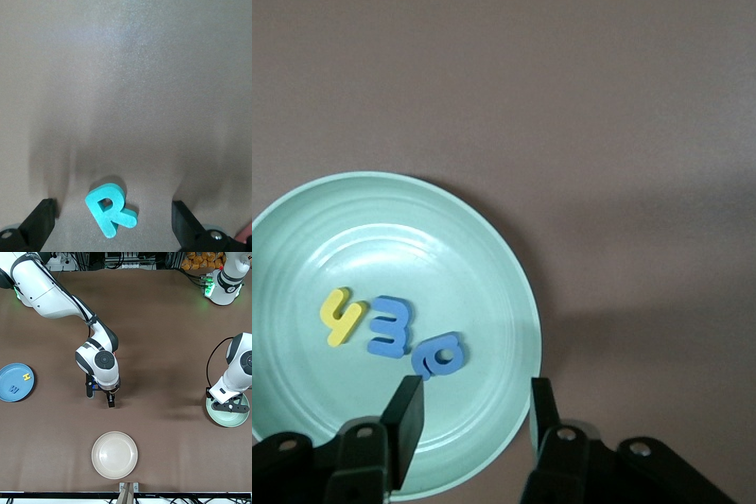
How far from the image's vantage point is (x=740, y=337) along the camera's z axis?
0.248 meters

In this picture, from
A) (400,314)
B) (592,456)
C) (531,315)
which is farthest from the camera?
(400,314)

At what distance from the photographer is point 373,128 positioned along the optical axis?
0.257 meters

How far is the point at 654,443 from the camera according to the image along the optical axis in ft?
0.355

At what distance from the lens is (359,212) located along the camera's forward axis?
0.253 meters

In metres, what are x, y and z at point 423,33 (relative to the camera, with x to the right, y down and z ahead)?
(-0.049, -0.133, 0.249)

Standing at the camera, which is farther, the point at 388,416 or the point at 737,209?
the point at 737,209

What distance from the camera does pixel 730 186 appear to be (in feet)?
0.791

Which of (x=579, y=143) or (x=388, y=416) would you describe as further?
(x=579, y=143)

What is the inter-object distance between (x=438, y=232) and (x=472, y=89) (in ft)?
0.292

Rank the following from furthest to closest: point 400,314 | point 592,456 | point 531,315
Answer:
1. point 400,314
2. point 531,315
3. point 592,456

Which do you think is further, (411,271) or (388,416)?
(411,271)

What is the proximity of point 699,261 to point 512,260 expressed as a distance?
0.376 feet

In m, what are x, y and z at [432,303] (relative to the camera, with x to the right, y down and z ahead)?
(-0.045, 0.033, 0.258)

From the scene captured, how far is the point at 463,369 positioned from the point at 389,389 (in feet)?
0.170

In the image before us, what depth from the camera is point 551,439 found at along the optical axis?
11.4 cm

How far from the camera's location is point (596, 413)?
0.852ft

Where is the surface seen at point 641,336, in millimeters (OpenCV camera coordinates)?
(85, 52, 253)

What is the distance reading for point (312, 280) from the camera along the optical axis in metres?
0.264

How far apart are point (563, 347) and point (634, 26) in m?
0.195

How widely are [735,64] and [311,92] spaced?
0.836 feet

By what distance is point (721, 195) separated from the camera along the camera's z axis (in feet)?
0.794

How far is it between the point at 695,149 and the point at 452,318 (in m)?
0.178
